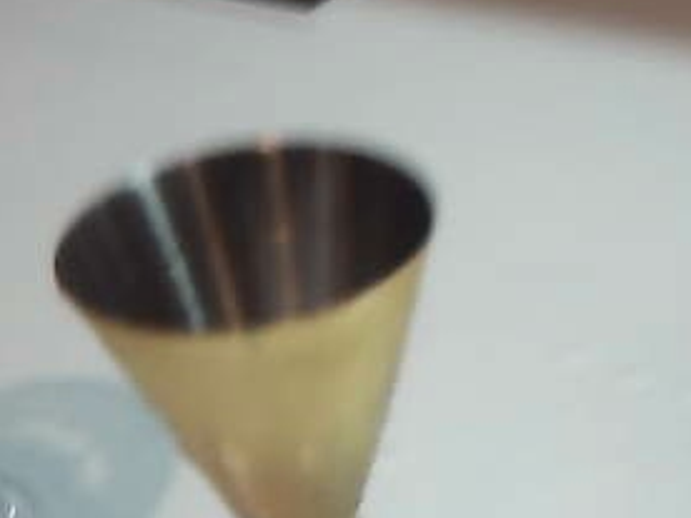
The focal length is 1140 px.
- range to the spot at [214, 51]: 0.50 metres.
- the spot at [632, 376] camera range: 0.29 metres.
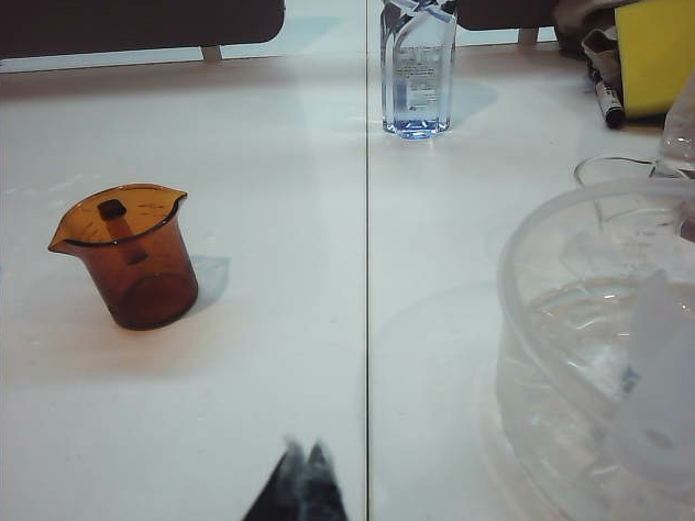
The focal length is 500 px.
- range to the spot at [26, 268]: 0.33 metres.
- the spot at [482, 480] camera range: 0.20 metres.
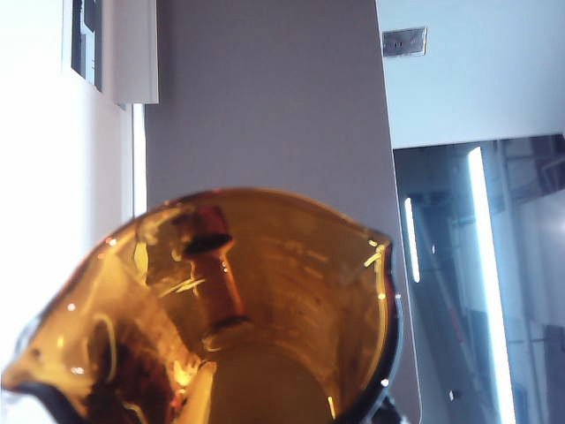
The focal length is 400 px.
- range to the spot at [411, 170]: 3.65 metres.
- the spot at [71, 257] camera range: 0.38 metres.
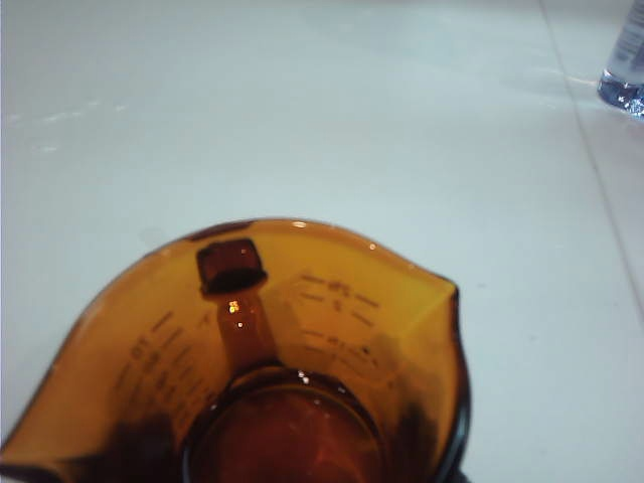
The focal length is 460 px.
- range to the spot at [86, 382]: 0.07 metres.
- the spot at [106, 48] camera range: 0.28 metres.
